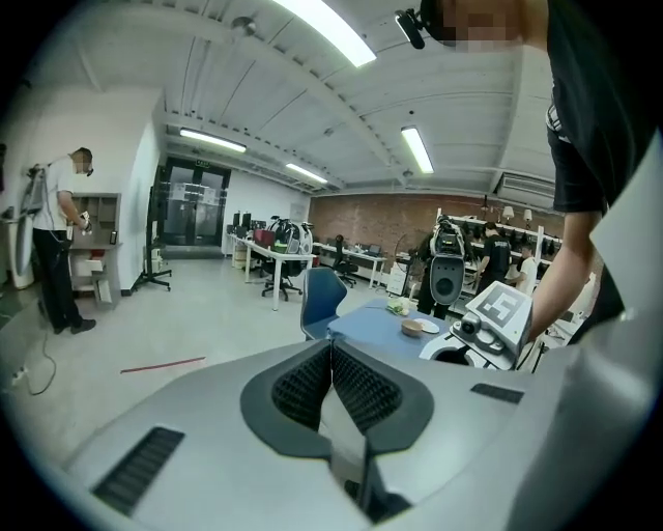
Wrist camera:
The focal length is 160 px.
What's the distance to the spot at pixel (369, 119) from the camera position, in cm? Maybe 190.7 centimeters.
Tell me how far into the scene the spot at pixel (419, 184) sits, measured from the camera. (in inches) It's 142.1 inches away.
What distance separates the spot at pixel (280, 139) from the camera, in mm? That's 2753 millimeters.
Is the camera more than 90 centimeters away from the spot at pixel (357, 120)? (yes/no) Yes.
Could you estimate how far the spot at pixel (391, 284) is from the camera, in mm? It's 3674 millimeters away.
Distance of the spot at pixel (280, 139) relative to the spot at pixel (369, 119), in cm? Roughly 192.6 centimeters in a straight line.
